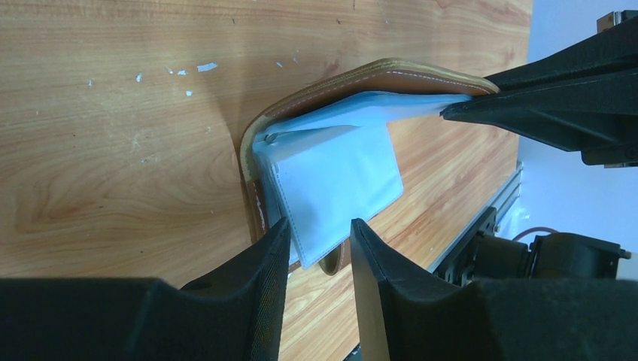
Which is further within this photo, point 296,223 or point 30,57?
point 296,223

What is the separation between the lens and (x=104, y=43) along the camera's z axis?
0.10 metres

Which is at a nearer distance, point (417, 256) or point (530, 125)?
point (530, 125)

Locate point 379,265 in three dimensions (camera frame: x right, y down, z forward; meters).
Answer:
(0.015, 0.023, 0.090)

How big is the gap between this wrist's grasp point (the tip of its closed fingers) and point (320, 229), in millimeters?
10

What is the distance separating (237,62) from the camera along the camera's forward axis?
13.9 cm

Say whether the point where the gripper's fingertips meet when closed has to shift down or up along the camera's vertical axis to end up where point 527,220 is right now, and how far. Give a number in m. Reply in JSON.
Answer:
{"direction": "down", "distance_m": 0.060}

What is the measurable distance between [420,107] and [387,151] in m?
0.05

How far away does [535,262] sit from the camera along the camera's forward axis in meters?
0.38

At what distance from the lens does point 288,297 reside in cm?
18.6

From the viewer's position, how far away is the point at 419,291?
6.9 centimetres

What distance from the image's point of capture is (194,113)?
0.420ft

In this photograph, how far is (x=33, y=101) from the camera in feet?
0.30

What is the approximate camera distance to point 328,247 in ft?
0.54

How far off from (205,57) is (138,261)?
0.270 feet

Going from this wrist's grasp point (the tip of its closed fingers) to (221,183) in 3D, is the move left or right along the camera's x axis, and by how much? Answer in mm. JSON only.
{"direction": "left", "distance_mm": 44}

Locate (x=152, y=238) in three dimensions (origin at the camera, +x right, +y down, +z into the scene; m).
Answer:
(-0.066, 0.021, 0.123)

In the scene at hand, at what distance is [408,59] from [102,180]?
0.707ft

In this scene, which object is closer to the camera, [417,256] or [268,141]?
[268,141]

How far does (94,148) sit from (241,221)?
67 millimetres

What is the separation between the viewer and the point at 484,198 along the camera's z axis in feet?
1.53

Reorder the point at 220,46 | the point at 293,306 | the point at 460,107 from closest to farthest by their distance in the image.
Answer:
the point at 220,46 < the point at 460,107 < the point at 293,306

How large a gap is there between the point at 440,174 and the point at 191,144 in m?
0.26

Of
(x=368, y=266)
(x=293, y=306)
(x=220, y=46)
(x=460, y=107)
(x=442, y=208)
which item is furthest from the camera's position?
(x=442, y=208)

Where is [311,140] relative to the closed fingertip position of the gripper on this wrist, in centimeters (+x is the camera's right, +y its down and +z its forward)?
(-0.5, -3.9, 0.6)

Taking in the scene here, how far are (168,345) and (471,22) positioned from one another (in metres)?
0.38

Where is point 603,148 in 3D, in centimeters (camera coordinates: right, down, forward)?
(14.2, -1.8, 16.3)
